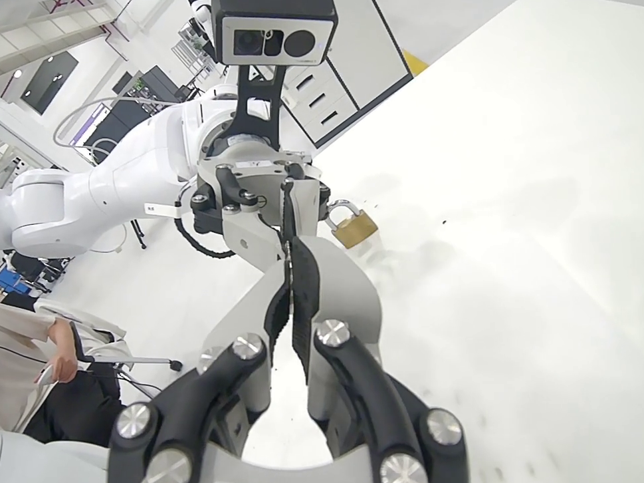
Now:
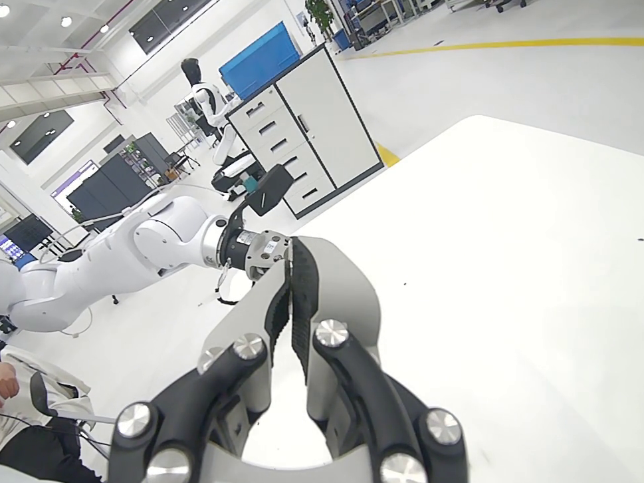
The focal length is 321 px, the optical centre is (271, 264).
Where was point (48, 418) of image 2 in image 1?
[87, 364]
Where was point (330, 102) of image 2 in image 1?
[352, 4]
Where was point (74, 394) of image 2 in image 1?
[110, 339]
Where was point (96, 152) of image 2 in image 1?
[105, 94]
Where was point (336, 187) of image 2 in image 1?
[359, 107]
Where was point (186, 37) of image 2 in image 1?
out of view
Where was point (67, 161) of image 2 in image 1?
[78, 106]
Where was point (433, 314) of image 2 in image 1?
[482, 263]
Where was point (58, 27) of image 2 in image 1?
out of view
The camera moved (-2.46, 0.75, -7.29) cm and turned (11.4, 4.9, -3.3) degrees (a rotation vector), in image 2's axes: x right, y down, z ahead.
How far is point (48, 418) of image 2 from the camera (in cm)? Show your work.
Same point in image 1: (87, 364)
Lens distortion: too large to triangulate
Estimated depth ≈ 116.8 cm
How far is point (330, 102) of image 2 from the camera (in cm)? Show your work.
Same point in image 1: (352, 4)
Lens distortion: too large to triangulate
Estimated depth ≈ 192.6 cm
